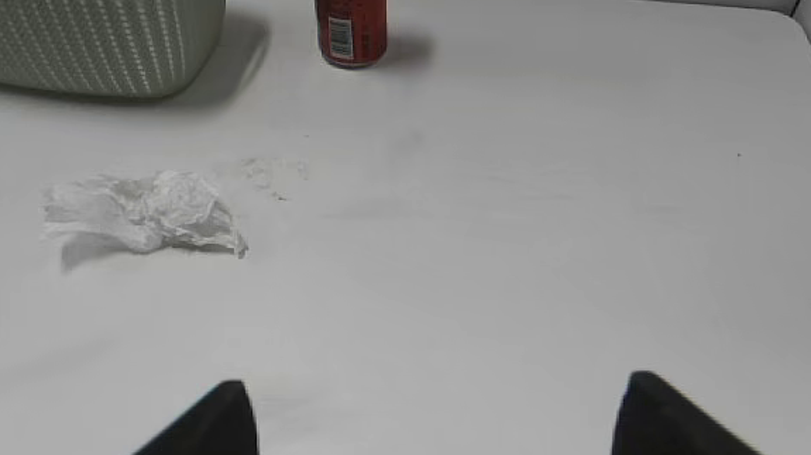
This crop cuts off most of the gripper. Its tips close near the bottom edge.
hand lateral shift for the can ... 55 mm left.
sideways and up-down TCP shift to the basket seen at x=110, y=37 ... 206 mm left and 35 mm up.
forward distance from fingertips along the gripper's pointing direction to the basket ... 385 mm.
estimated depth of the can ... 497 mm.
